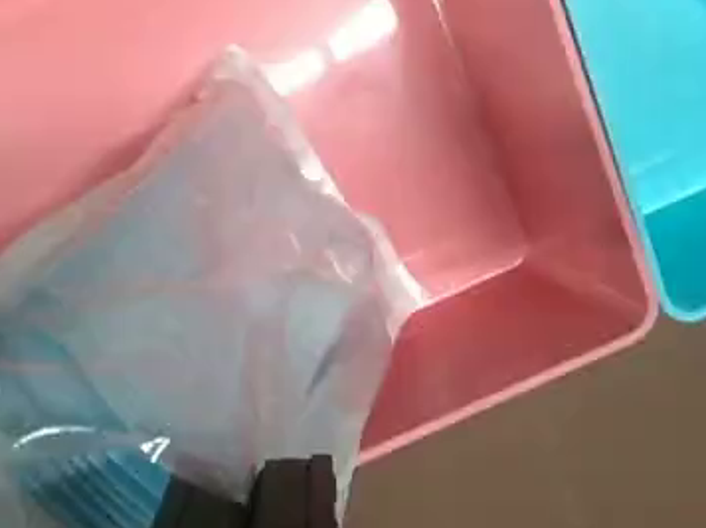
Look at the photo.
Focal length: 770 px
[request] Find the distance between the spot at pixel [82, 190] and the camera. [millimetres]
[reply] 343 millimetres.
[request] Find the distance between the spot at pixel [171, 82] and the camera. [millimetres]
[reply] 340 millimetres.
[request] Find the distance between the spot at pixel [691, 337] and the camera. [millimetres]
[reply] 413 millimetres.
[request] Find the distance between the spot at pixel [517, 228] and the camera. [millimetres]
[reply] 379 millimetres.
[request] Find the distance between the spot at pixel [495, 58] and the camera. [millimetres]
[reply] 323 millimetres.
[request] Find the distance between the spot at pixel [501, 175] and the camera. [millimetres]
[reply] 372 millimetres.
